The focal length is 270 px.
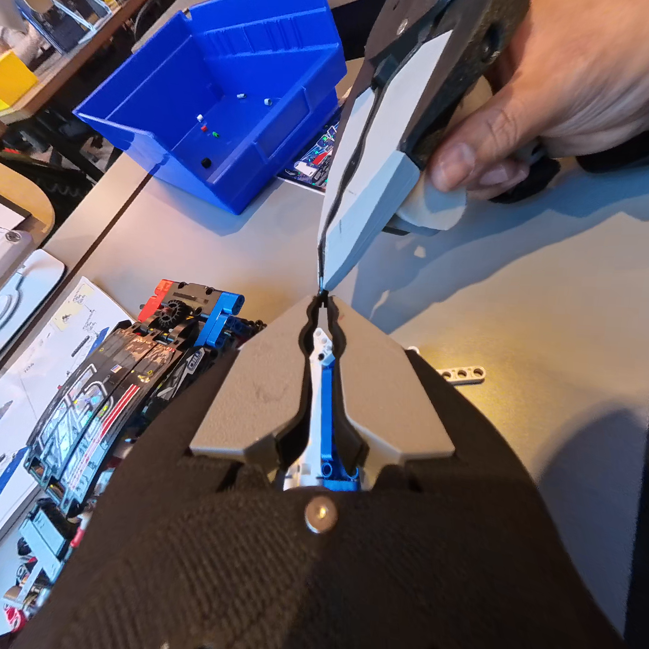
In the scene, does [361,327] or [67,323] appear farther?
[67,323]

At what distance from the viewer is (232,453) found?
0.064 metres

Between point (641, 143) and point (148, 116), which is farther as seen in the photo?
point (148, 116)

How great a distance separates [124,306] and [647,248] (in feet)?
1.435

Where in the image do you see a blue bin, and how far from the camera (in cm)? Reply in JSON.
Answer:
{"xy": [217, 105], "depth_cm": 45.2}

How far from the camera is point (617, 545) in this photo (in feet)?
0.365

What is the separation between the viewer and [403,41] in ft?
0.382

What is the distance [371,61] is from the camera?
13.3cm

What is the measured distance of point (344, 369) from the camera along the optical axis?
0.286 feet

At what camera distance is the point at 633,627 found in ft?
0.334

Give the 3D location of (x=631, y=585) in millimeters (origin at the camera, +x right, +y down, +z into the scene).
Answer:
(119, 101, 106)

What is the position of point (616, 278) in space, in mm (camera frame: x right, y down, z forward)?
(160, -25, 150)

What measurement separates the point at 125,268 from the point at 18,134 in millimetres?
2916

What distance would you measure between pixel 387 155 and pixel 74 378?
0.220m

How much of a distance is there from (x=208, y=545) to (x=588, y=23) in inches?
7.74

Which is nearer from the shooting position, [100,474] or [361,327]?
[361,327]

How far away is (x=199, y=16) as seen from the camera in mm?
365

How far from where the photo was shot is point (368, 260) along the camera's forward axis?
0.706 feet
